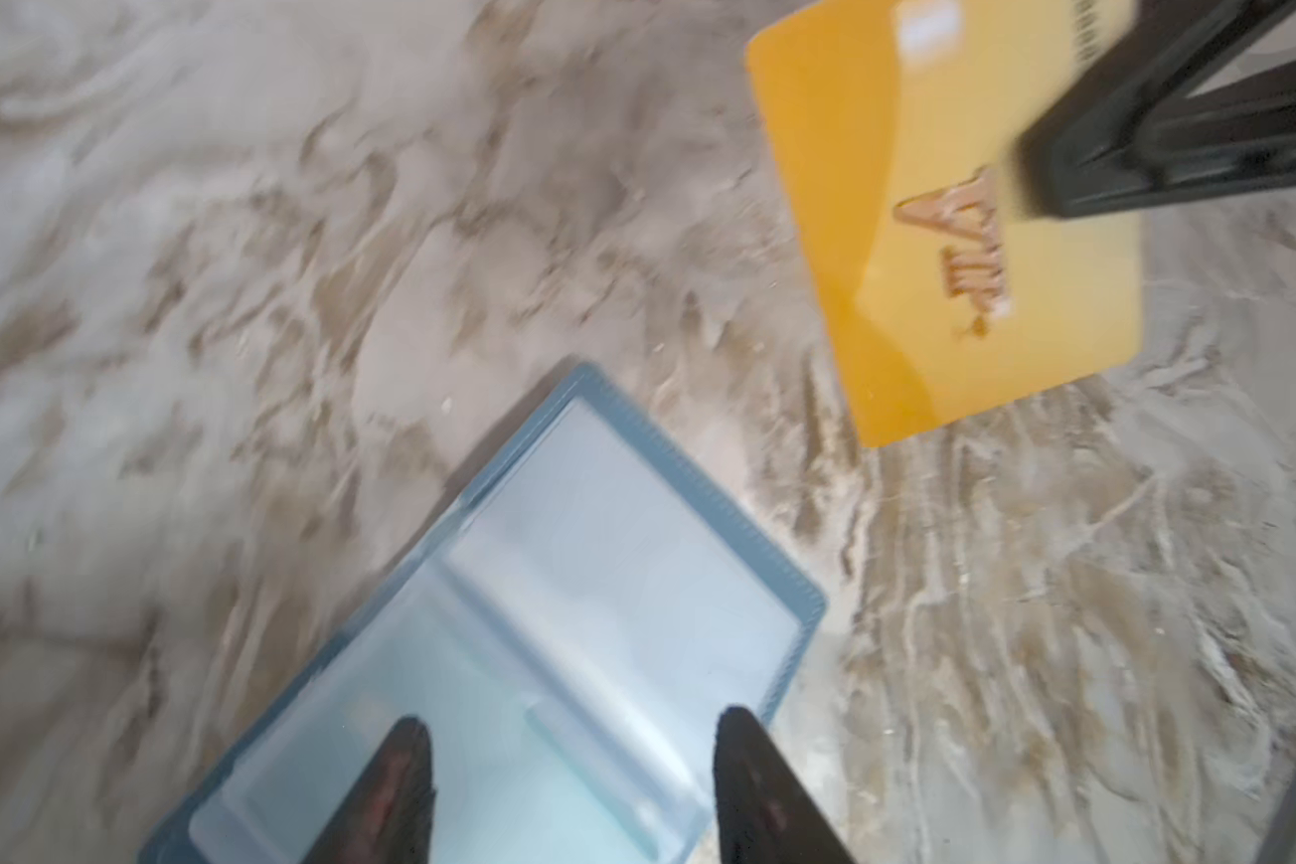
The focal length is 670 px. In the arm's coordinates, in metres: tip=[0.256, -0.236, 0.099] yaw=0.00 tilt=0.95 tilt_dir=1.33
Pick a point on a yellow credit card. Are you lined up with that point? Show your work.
Yellow credit card: at (941, 183)
Where the gripper would land if lowered straight down: (469, 730)
Error right in the picture ≈ 0.055 m
Error up in the picture ≈ 0.080 m
Picture right, in the arm's axes = (cos(yaw), sin(yaw)) = (cos(0.00), sin(0.00)) = (1.000, 0.000)
Picture up, in the arm's axes = (-sin(yaw), cos(yaw)) = (0.000, 1.000)
Move = error right × picture right + error up × picture up = 0.055 × (1.000, 0.000) + 0.080 × (0.000, 1.000) = (0.055, 0.080) m
New position = tip + move = (0.256, -0.236) + (0.055, 0.080) = (0.311, -0.156) m
Length of the move = √(0.055² + 0.080²) = 0.097 m
Lined up (within 0.02 m)? 0.097 ≥ 0.02, so no
